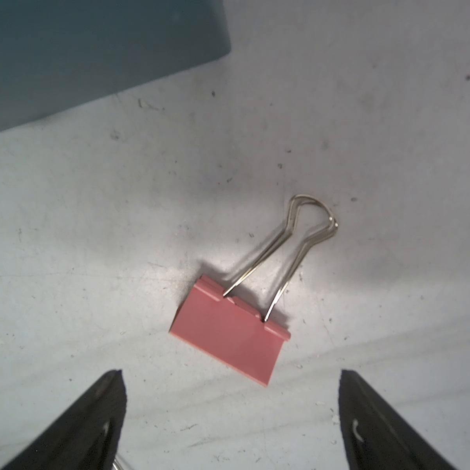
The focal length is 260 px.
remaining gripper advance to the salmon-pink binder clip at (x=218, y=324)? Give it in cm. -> Depth-wise, along the approach, the salmon-pink binder clip at (x=218, y=324) lies in front of the fingers by 2.7 cm.
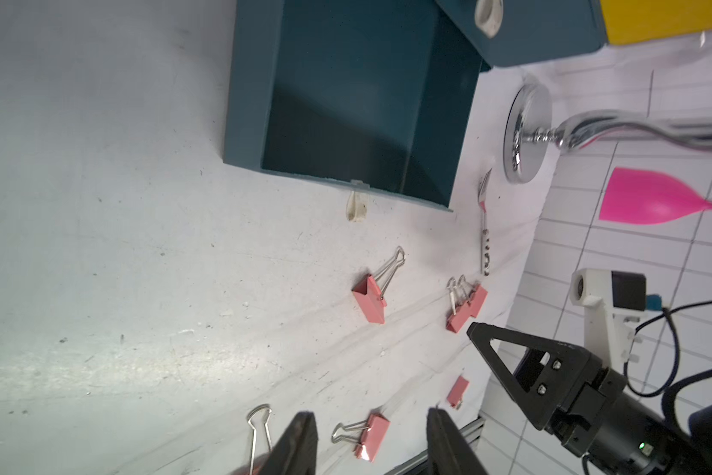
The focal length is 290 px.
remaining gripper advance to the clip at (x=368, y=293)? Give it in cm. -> Depth-wise, along the approach, the clip at (x=368, y=293) lies in front of the fingers by 18.8 cm.
